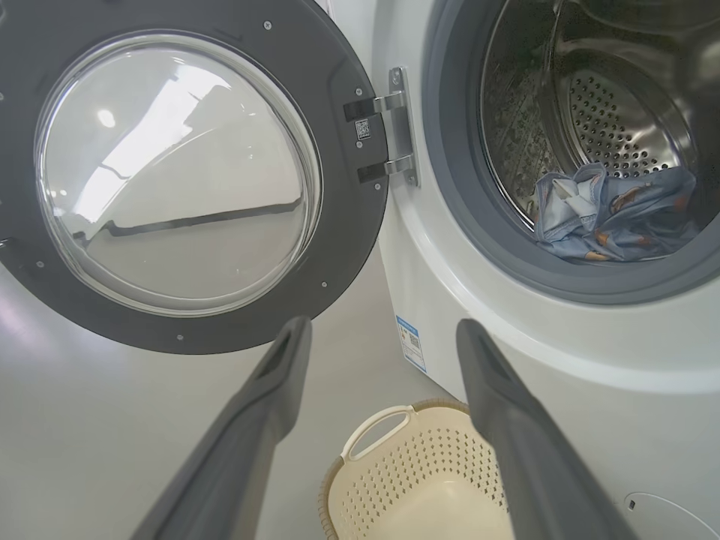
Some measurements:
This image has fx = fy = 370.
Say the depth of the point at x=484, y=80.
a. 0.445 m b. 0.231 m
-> a. 0.445 m
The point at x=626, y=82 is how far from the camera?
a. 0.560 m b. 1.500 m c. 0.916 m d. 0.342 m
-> a. 0.560 m
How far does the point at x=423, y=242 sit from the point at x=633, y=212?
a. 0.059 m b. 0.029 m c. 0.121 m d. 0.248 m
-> d. 0.248 m
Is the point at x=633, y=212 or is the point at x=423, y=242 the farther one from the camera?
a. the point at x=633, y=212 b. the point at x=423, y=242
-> b. the point at x=423, y=242
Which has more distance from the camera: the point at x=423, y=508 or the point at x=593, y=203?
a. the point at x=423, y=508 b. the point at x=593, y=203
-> a. the point at x=423, y=508
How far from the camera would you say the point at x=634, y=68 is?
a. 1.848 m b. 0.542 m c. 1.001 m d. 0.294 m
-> b. 0.542 m
